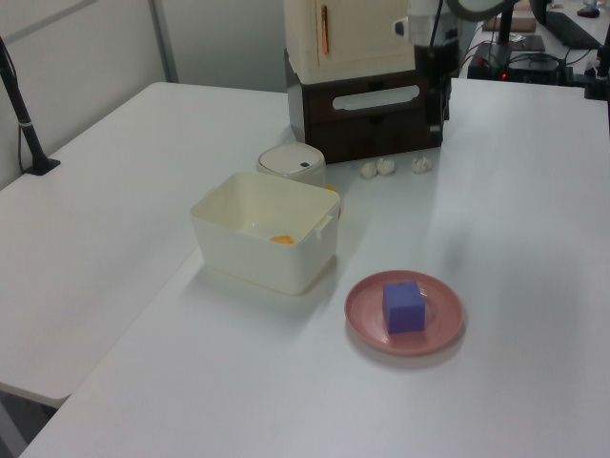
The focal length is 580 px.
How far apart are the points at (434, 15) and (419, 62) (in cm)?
8.5
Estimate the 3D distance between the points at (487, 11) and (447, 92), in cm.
20.3
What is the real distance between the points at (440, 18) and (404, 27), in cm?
8.1
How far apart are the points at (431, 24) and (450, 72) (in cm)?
9.3
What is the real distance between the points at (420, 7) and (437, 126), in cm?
20.1
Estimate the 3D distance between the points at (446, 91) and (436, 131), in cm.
7.0
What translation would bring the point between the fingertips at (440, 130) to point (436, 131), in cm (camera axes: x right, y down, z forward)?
-2.1, 1.1, -5.6
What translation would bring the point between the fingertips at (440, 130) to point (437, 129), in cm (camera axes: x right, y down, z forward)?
-2.0, 0.8, -5.9
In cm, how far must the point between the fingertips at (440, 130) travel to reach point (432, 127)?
6.5
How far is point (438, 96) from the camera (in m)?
0.971
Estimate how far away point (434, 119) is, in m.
0.994
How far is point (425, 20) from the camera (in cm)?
93.3
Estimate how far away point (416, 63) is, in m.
0.998
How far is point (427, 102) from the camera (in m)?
0.982
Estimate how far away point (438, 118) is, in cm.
98.8
